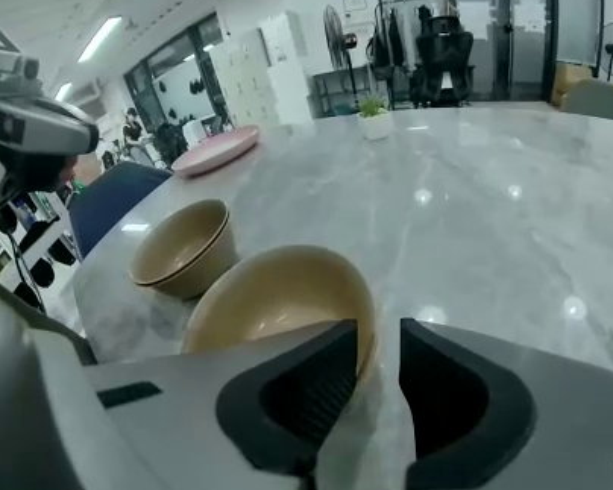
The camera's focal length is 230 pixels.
Which one is less deep in the scene, the tan round bowl at (x=279, y=298) or the surface at (x=204, y=69)?
(A) the tan round bowl at (x=279, y=298)
(B) the surface at (x=204, y=69)
-> A
Distance from camera: which is greater, the surface at (x=319, y=273) or the surface at (x=228, y=62)?
(A) the surface at (x=319, y=273)
(B) the surface at (x=228, y=62)
-> B
how far the tan round bowl at (x=279, y=298) from the surface at (x=405, y=258)
(A) 6.0 cm
(B) 10.6 cm
-> B
So how far away from us is the surface at (x=405, y=20) in this picture?
(A) 33.6 cm
(B) 100.1 cm
(C) 172.7 cm
(D) 58.0 cm
-> C
